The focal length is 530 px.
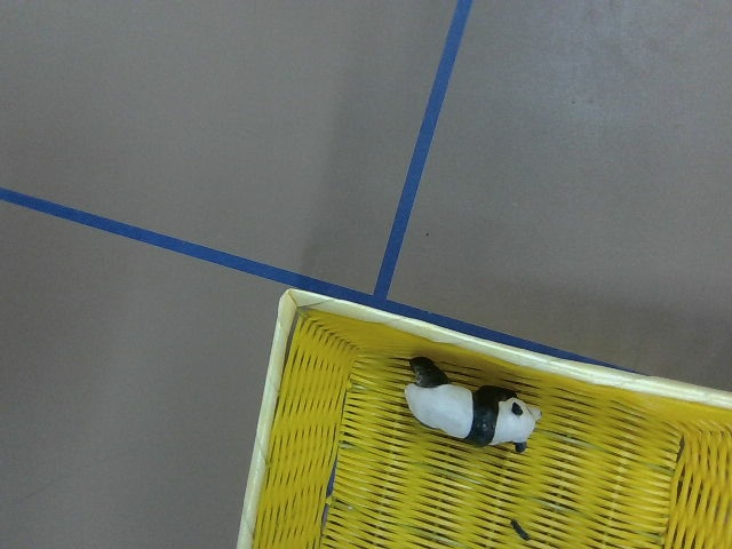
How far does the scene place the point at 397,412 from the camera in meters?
0.371

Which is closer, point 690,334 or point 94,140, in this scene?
point 690,334

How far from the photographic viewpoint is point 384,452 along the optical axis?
0.371 m

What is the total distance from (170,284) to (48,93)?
0.636 ft

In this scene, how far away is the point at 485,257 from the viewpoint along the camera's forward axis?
367 millimetres

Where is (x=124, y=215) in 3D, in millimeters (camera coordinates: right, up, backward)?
(-193, 46, -421)

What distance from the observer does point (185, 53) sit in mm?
412

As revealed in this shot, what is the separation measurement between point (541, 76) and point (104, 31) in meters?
0.343

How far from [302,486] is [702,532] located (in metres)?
0.250

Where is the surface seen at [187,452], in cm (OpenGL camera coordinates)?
(-13.9, -13.9, -40.9)

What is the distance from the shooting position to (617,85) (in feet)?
1.151

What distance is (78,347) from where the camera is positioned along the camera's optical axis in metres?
0.428

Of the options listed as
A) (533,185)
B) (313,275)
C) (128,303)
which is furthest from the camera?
(128,303)

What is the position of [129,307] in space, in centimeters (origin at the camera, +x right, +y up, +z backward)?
(-18.8, -2.7, -41.9)

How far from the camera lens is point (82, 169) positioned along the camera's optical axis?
429 mm

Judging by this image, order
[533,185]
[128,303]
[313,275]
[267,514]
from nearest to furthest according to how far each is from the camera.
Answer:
[267,514], [533,185], [313,275], [128,303]

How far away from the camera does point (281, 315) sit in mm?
327

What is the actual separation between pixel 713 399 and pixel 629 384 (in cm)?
4.0

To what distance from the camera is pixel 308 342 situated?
34.0cm

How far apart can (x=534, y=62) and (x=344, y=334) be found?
0.226 m

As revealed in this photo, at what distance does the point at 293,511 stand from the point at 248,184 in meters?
0.236

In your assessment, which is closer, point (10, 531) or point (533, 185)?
point (533, 185)
